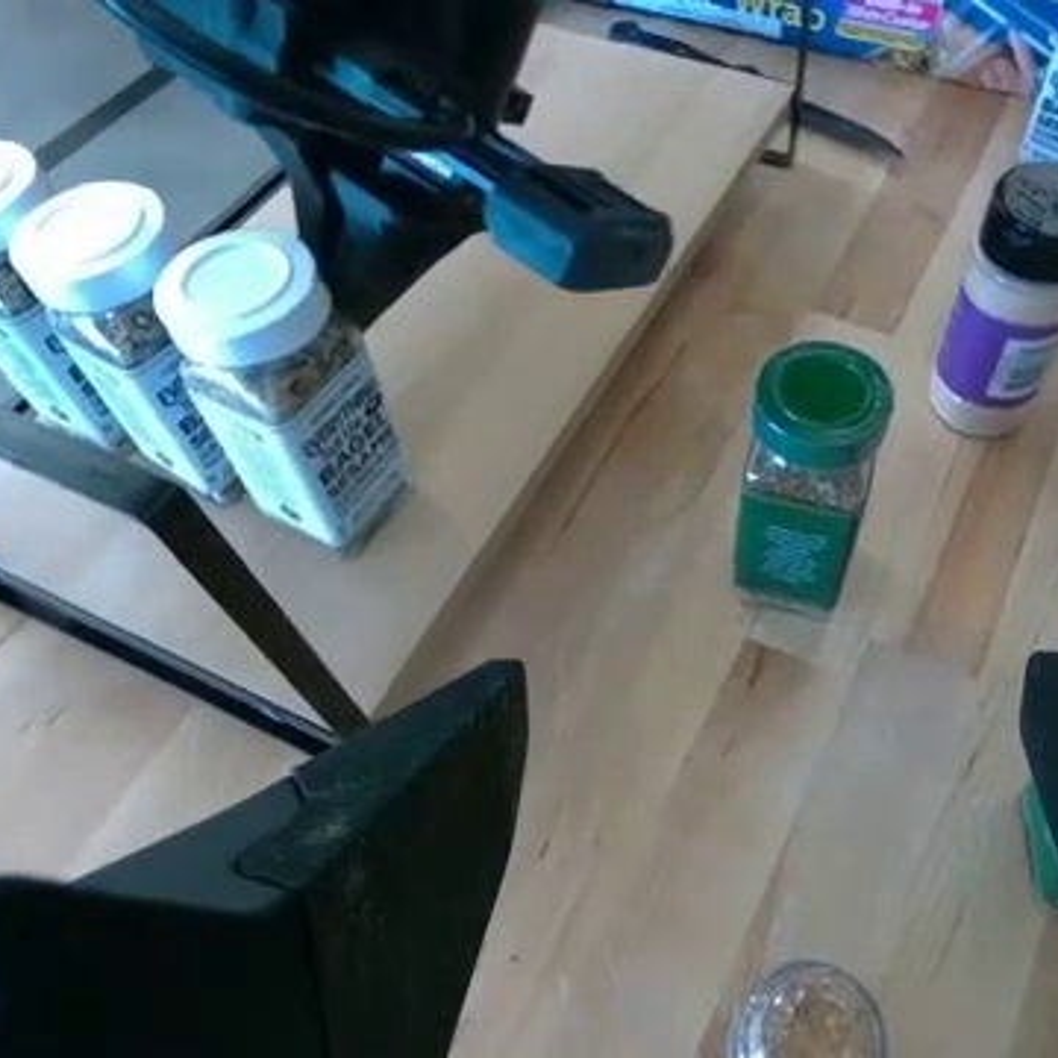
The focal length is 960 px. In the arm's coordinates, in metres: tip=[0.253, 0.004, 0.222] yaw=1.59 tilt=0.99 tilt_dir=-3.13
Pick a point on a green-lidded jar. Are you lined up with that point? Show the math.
Green-lidded jar: at (824, 386)
Going straight down, the gripper lands at: (704, 1041)
Error right in the image ≈ 0.037 m
Error up in the image ≈ 0.169 m
Image right, in the arm's axes = (cos(yaw), sin(yaw)) = (cos(1.59), sin(1.59)) = (-0.019, 1.000)
Image up, in the arm's axes = (-sin(yaw), cos(yaw)) = (-1.000, -0.019)
Move = error right × image right + error up × image up = 0.037 × (-0.019, 1.000) + 0.169 × (-1.000, -0.019) = (-0.170, 0.034) m
Goal = tip + move = (0.253, 0.004) + (-0.170, 0.034) = (0.083, 0.038) m
Length of the move = √((-0.170)² + 0.034²) = 0.173 m
Lined up (within 0.02 m)? 0.173 ≥ 0.02, so no
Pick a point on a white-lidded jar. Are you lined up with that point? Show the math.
White-lidded jar: at (280, 371)
Going straight down, the gripper lands at: (704, 1041)
Error right in the image ≈ -0.120 m
Error up in the image ≈ 0.144 m
Image right, in the arm's axes = (cos(yaw), sin(yaw)) = (cos(1.59), sin(1.59)) = (-0.019, 1.000)
Image up, in the arm's axes = (-sin(yaw), cos(yaw)) = (-1.000, -0.019)
Move = error right × image right + error up × image up = -0.120 × (-0.019, 1.000) + 0.144 × (-1.000, -0.019) = (-0.142, -0.123) m
Goal = tip + move = (0.253, 0.004) + (-0.142, -0.123) = (0.111, -0.119) m
Length of the move = √((-0.142)² + (-0.123)²) = 0.188 m
Lined up (within 0.02 m)? 0.188 ≥ 0.02, so no
